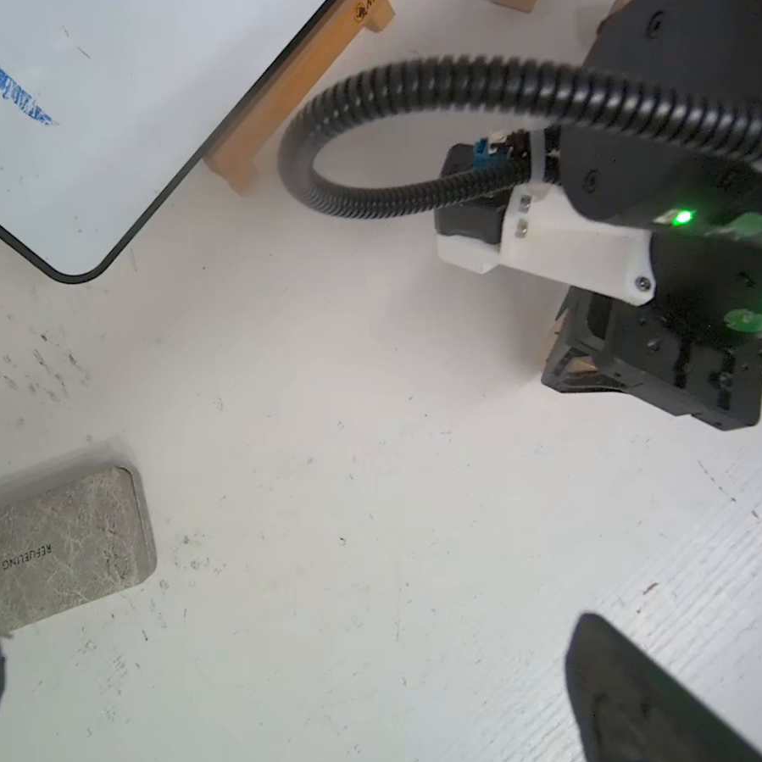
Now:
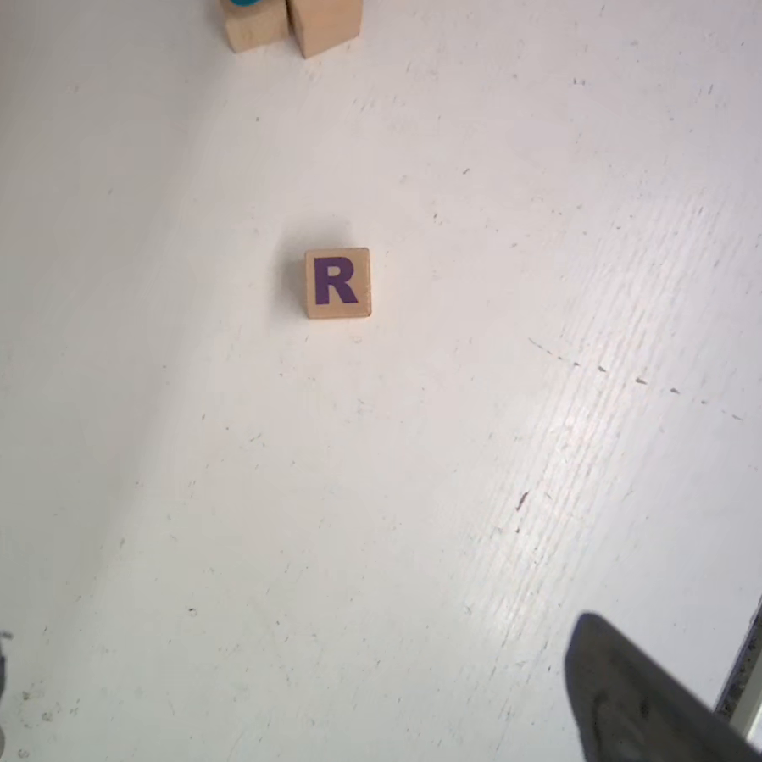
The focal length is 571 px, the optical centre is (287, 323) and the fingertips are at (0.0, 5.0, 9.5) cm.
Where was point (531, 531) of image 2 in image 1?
[650, 617]
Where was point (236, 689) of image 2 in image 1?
[352, 622]
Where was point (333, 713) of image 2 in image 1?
[424, 684]
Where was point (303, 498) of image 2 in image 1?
[466, 497]
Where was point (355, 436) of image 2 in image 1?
[526, 469]
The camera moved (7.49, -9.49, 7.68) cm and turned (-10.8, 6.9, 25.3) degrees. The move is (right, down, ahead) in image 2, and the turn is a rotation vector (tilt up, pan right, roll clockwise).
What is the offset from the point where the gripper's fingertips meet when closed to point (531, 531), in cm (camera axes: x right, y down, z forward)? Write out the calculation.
In image 1: (650, 617)
Lens distortion: small
Without the rotation = (650, 617) rotated by (10.8, -6.9, -25.3) degrees = (604, 336)
Parallax in y = 336 − 531 = -195 px
Pixels from centre = 336 − 323 = 13 px
Depth = (focal length × move down − pixels from centre × move ahead) / parallax = (571 × (-9.49) − 13 × 7.68) / (-195) = (-5418.79 − 99.84) / (-195) = -5518.63 / (-195) = 28.3 cm
Right of the camera ≈ 12.1 cm
Down from the camera ≈ 9.7 cm
Offset = (right, down, depth) − fingertips = (12.1, 9.7, 28.3) − (0.0, 5.0, 9.5) = (12.1, 4.7, 18.8) cm
Between the fingers? no
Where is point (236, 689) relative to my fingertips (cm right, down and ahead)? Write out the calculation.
In image 1: (352, 622)
Lens distortion: small
Without the rotation = (352, 622) rotated by (10.8, -6.9, -25.3) degrees = (372, 459)
Parallax in y = 459 − 689 = -230 px
Pixels from centre = 459 − 323 = 136 px
Depth = (focal length × move down − pixels from centre × move ahead) / parallax = (571 × (-9.49) − 136 × 7.68) / (-230) = (-5418.79 − 1044.48) / (-230) = -6463.27 / (-230) = 28.1 cm
Right of the camera ≈ -2.5 cm
Down from the camera ≈ 16.9 cm
Offset = (right, down, depth) − fingertips = (-2.5, 16.9, 28.1) − (0.0, 5.0, 9.5) = (-2.5, 11.9, 18.6) cm
Between the fingers? no
